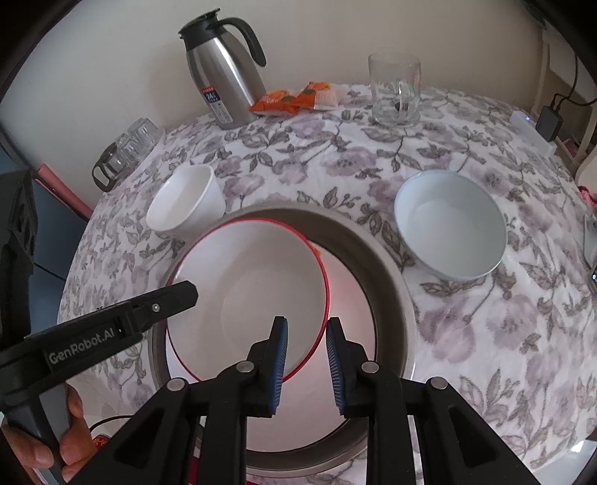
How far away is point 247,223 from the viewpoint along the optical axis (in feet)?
0.525

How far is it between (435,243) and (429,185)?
0.059m

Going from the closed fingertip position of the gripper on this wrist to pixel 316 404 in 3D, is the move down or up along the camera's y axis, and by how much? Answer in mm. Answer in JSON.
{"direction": "down", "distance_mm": 66}

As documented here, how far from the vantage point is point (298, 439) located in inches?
5.04

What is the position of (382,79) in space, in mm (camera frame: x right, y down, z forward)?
(114, -263, 235)

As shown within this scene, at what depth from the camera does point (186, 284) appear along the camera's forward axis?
14.2 centimetres

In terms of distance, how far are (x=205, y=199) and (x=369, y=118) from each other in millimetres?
292

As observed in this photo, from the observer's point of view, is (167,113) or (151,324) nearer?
(151,324)

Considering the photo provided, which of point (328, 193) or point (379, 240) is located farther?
point (328, 193)

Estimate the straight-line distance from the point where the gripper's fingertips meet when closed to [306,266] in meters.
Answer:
0.042

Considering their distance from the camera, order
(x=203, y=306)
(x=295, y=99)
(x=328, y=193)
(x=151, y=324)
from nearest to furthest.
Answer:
(x=151, y=324), (x=203, y=306), (x=328, y=193), (x=295, y=99)

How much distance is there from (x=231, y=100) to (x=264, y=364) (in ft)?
1.526

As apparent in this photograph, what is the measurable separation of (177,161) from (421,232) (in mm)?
499

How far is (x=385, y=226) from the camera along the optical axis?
237 millimetres

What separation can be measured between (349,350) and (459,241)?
0.178 metres

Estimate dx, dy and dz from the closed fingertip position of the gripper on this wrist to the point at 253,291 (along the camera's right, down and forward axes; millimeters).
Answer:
(-42, -13, 59)

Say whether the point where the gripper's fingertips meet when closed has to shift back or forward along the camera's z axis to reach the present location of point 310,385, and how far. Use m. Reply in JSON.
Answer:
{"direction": "forward", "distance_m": 0.028}

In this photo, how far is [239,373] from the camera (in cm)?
7.4

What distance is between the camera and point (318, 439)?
0.124m

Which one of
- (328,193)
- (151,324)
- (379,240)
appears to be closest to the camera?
(151,324)

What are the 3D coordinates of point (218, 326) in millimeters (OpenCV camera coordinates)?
(-70, 53, 179)

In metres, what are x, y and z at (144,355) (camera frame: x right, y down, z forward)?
(-0.224, 0.131, 0.250)

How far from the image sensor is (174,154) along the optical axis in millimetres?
451

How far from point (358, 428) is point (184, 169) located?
14.52 inches

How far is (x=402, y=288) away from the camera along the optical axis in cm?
15.2

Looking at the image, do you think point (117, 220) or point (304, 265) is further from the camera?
point (117, 220)

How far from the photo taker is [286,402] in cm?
15.2
